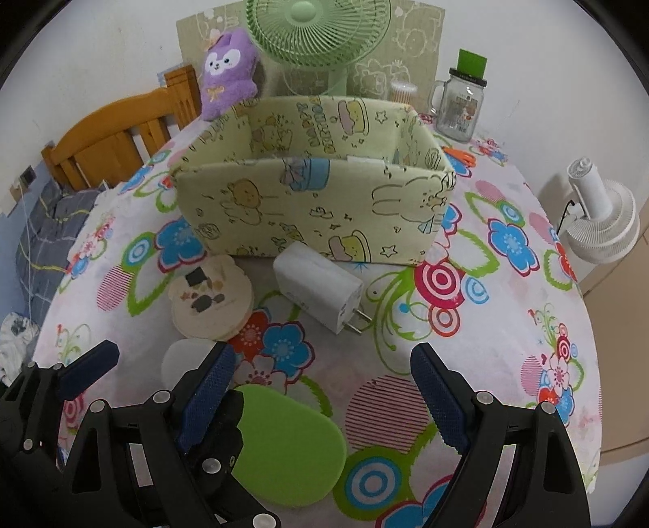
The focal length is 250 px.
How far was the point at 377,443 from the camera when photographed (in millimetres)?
138

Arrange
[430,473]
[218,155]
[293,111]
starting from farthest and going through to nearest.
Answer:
[293,111]
[218,155]
[430,473]

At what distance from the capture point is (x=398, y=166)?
0.434 feet

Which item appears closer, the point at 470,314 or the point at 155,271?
the point at 470,314

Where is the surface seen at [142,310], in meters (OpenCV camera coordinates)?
(-0.170, 0.031, 0.191)

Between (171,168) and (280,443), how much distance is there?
19.8 centimetres

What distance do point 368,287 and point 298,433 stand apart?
0.125 m

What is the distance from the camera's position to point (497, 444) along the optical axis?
0.146ft

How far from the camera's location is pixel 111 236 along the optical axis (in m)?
0.247

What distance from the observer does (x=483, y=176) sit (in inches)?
12.13

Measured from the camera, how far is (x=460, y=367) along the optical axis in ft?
0.536

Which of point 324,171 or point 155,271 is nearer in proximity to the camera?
point 324,171

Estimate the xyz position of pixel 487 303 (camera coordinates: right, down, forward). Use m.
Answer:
(0.150, 0.023, 0.192)

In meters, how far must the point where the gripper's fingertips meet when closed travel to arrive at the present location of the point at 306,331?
0.056

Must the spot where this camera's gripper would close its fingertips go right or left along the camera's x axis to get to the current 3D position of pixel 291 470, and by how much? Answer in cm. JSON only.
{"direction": "left", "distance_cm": 2.1}

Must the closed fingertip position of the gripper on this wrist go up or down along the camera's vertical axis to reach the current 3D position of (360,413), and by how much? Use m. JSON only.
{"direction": "down", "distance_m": 0.055}

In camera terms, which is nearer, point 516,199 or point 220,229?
point 220,229

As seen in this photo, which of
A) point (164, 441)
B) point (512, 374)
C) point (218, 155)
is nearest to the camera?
point (164, 441)

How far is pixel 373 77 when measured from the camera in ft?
1.348

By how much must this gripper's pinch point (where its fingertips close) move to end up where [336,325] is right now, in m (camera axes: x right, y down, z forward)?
(0.008, -0.005, 0.037)

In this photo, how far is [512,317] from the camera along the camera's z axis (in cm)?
18.3

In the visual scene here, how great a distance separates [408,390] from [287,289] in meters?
0.114

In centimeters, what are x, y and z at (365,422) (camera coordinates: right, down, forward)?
(2.9, 9.7, 14.7)

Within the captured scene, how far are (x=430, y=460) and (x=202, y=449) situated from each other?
0.481 ft

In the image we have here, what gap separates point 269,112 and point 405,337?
0.264 m

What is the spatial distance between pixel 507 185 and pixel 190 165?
43.1 centimetres

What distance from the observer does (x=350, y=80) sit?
42.5 centimetres
